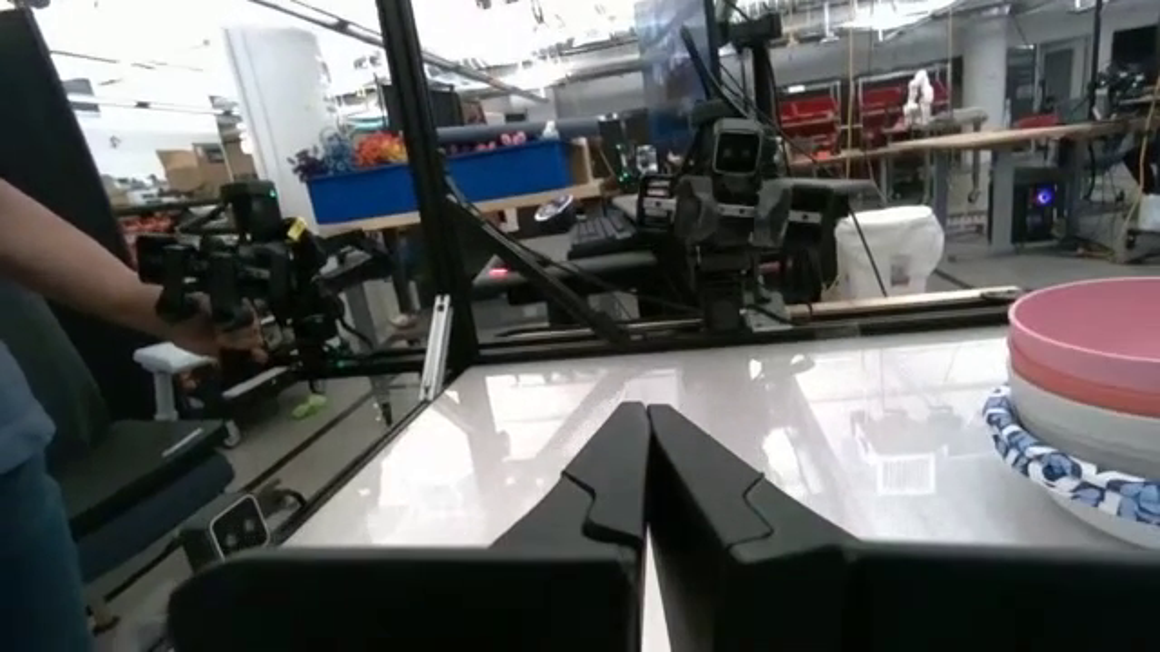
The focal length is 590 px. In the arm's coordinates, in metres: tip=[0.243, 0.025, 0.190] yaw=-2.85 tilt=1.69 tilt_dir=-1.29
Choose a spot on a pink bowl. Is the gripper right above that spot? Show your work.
Pink bowl: at (1084, 332)
Going straight down, the gripper lands: below the picture
Offset right in the picture ≈ 0.322 m
Offset up in the picture ≈ 0.291 m
Picture right, in the arm's axes = (cos(yaw), sin(yaw)) = (cos(-2.85), sin(-2.85)) = (-0.958, -0.287)
Picture up, in the arm's axes = (-sin(yaw), cos(yaw)) = (0.287, -0.958)
Move = offset right × picture right + offset up × picture up = 0.322 × (-0.958, -0.287) + 0.291 × (0.287, -0.958) = (-0.225, -0.371) m
Target = tip + move = (0.243, 0.025) + (-0.225, -0.371) = (0.018, -0.346) m
Distance to move = √((-0.225)² + (-0.371)²) = 0.434 m
Lined up (within 0.02 m)? 0.434 ≥ 0.02, so no
